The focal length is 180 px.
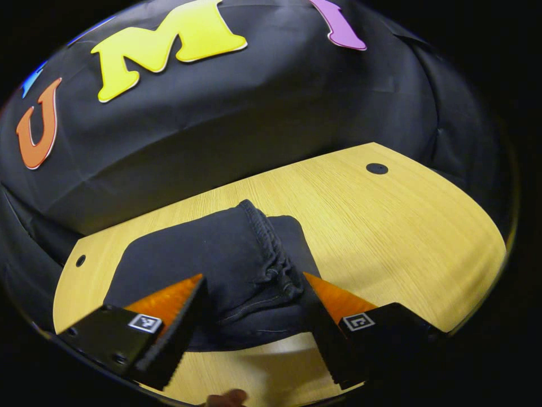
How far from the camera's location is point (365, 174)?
0.37 meters

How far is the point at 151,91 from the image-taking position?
0.752 feet

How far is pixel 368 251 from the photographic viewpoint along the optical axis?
214 mm

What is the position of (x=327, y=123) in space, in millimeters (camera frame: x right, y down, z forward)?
(150, -233, 409)

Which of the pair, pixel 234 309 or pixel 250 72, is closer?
pixel 234 309

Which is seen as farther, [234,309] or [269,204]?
[269,204]

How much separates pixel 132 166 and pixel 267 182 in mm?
326

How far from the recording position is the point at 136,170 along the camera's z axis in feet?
1.09

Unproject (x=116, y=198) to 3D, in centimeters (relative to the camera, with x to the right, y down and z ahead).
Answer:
(-41.3, -1.9, 35.3)

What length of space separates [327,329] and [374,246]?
0.18m

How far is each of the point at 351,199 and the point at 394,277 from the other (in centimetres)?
17.9

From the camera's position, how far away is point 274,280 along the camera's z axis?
0.17 meters

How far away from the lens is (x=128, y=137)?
0.896 ft

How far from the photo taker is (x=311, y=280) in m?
0.13

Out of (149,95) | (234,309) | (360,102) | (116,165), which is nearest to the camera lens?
(234,309)

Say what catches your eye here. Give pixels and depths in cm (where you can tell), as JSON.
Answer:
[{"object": "black jeans", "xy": [228, 265]}, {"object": "wooden worktop", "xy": [403, 226], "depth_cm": 23.1}, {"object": "cuffs", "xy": [273, 254]}]

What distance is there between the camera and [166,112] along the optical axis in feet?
0.89

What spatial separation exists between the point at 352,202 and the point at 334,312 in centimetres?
25.8
